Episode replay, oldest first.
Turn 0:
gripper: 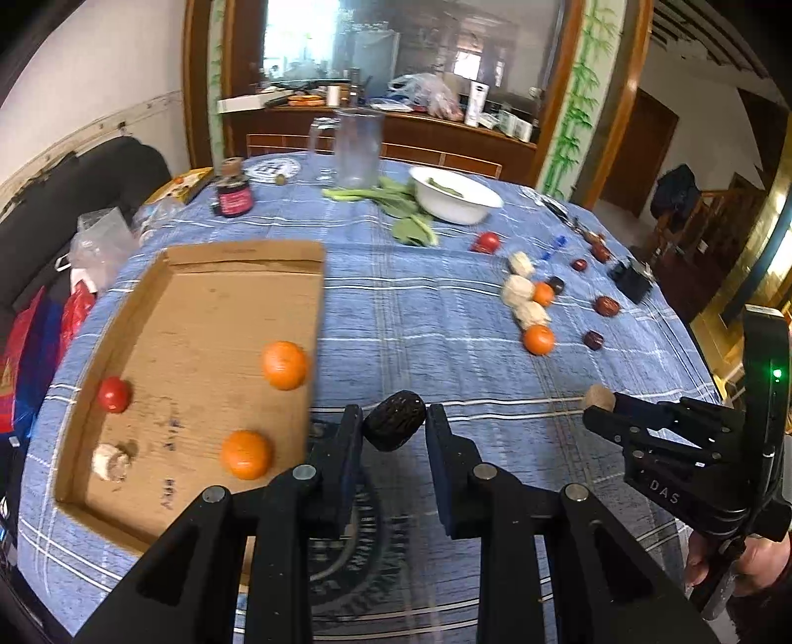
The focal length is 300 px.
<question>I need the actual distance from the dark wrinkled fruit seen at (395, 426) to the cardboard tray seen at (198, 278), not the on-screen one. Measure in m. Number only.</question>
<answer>0.310</answer>
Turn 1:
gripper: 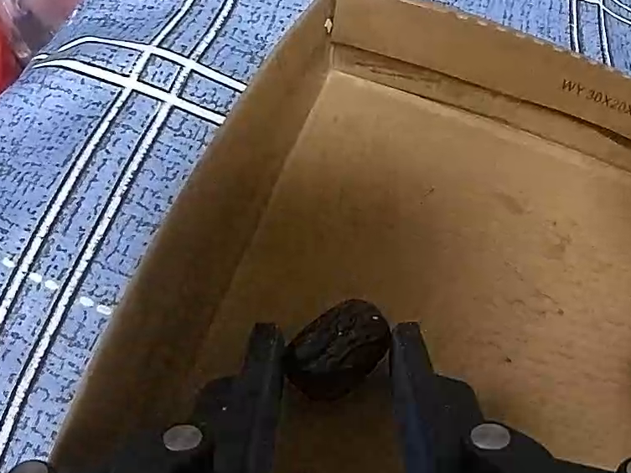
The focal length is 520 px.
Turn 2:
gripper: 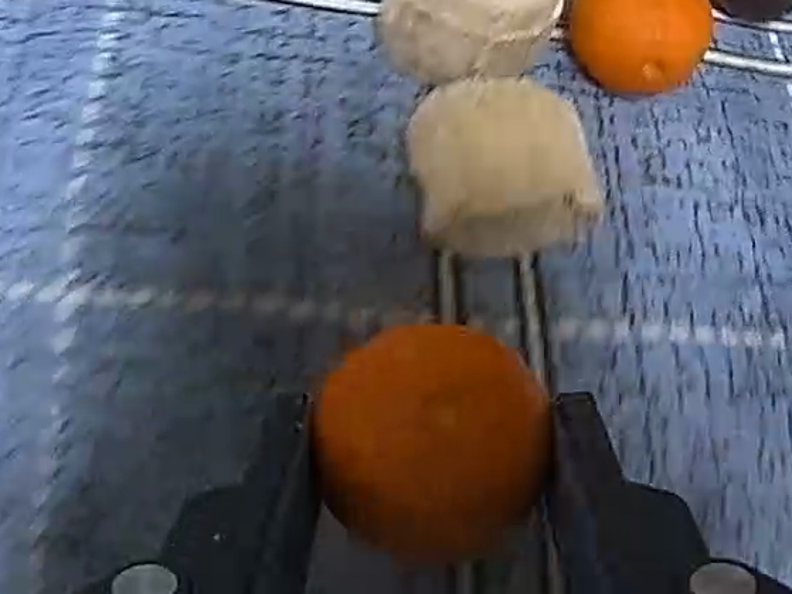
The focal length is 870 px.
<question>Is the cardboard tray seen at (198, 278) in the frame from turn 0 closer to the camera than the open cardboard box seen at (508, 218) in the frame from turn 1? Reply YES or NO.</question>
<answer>NO</answer>
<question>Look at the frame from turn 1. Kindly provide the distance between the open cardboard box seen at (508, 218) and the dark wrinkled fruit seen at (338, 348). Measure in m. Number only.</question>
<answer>0.074</answer>
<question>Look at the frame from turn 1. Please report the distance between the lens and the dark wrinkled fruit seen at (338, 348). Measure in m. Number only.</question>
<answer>0.115</answer>
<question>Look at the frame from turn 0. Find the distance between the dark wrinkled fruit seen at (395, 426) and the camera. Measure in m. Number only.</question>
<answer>0.114</answer>
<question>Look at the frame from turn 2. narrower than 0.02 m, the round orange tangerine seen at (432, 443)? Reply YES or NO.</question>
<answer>NO</answer>
